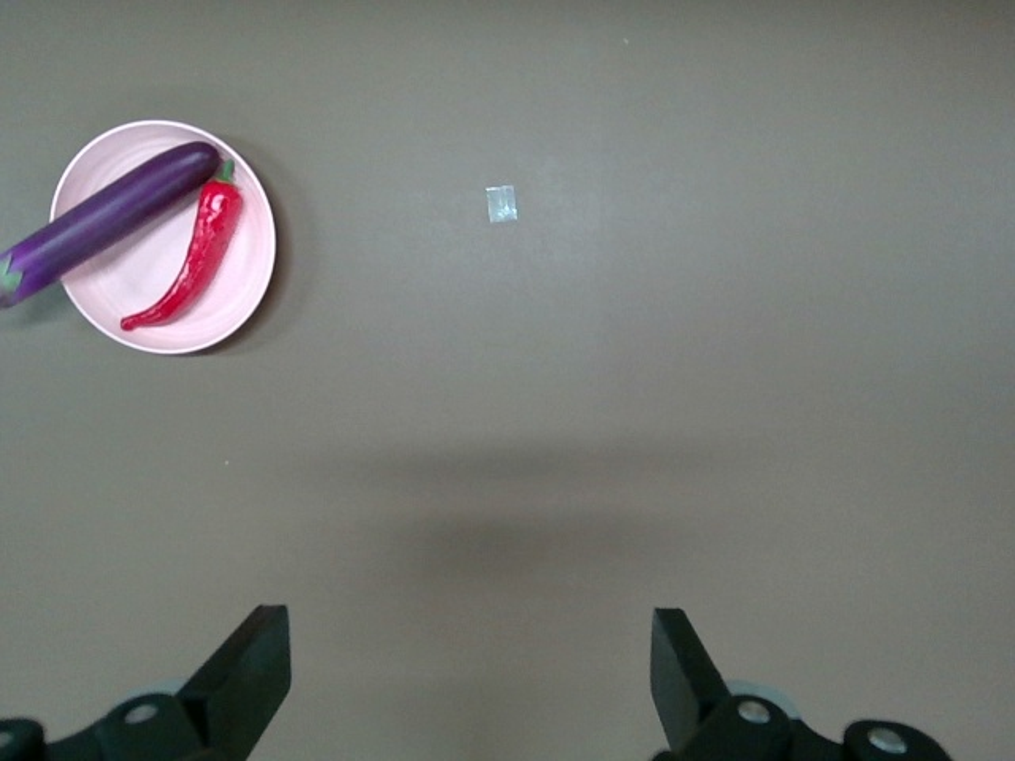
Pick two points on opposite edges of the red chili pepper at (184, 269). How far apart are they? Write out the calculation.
Physical size ~ 14.4 cm
Edge pixels: (152, 323), (236, 187)
Size in pixels = sqrt((236 - 152)**2 + (323 - 187)**2) = 160 px
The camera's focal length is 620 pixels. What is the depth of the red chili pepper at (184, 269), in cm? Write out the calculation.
Distance from the camera = focal length * physical size / size in pixels = 620 * 14.4 / 160 = 55.8 cm
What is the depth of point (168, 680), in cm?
60.4
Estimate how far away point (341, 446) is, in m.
0.571
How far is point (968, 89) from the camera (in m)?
0.518
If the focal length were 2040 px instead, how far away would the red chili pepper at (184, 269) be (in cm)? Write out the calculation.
Distance from the camera = focal length * physical size / size in pixels = 2040 * 14.4 / 160 = 183.6 cm
